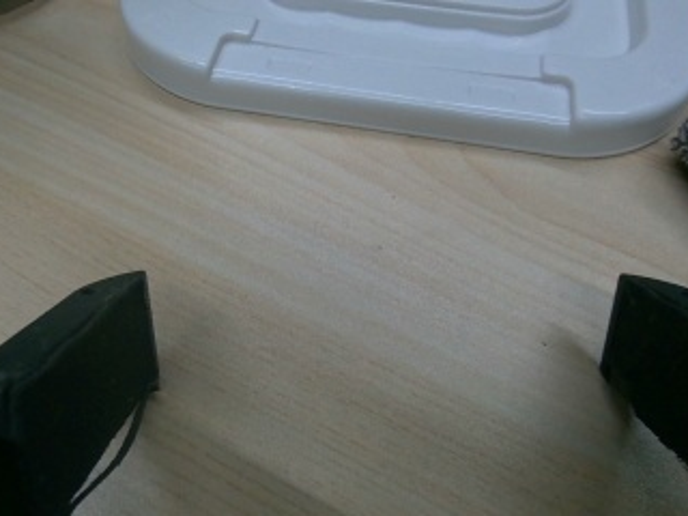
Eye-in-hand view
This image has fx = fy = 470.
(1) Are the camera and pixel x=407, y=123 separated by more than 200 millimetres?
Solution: no
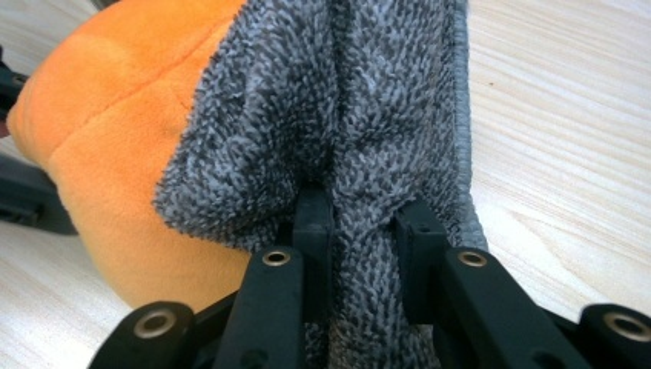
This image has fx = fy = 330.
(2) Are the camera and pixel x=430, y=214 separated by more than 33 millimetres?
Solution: yes
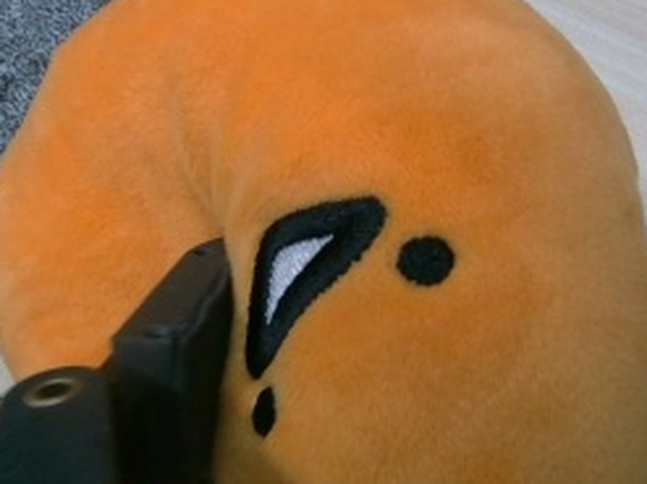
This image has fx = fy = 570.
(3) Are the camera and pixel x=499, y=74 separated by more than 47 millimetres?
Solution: yes
